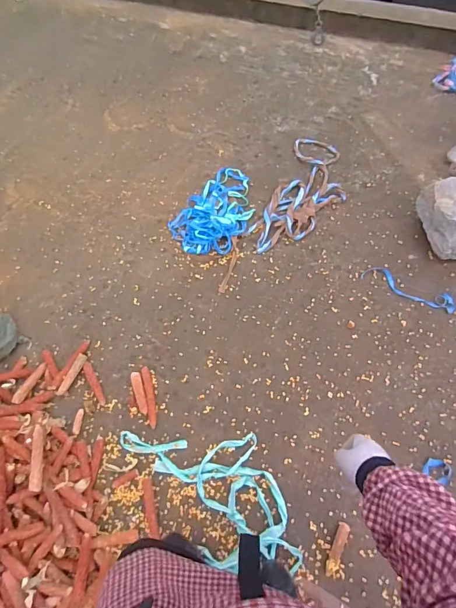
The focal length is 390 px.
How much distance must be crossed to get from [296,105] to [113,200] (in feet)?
3.683

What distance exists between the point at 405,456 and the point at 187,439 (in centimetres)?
71.6

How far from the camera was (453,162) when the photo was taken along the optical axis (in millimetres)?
1837

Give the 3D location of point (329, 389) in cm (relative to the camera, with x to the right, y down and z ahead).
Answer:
(36.2, 30.4, 139.4)

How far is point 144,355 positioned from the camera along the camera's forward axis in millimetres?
1505

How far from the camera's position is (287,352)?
147.5 centimetres

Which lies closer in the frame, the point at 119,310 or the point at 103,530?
the point at 103,530

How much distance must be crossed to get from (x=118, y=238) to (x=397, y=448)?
4.648ft

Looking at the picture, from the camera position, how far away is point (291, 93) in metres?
2.206

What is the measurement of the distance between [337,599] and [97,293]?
1354 mm

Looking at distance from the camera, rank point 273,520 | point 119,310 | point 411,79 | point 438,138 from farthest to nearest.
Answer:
point 411,79, point 438,138, point 119,310, point 273,520

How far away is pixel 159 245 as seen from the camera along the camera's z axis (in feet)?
5.759

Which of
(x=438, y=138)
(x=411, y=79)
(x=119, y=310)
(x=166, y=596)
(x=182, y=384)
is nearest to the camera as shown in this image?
(x=166, y=596)

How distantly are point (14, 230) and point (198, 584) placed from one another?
1.789 metres

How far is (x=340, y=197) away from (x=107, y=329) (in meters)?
1.176

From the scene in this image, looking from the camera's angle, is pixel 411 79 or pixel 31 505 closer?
pixel 31 505

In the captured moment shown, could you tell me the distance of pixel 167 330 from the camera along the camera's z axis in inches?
61.25

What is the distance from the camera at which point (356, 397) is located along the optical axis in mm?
1373

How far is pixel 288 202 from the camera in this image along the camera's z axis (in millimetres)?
1777

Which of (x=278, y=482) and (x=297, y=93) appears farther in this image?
(x=297, y=93)

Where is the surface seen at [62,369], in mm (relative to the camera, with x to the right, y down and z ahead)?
(-625, 245, 1475)

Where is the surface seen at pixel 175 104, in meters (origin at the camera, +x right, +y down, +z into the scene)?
(-0.302, -1.154, 2.264)

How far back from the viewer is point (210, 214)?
1728mm
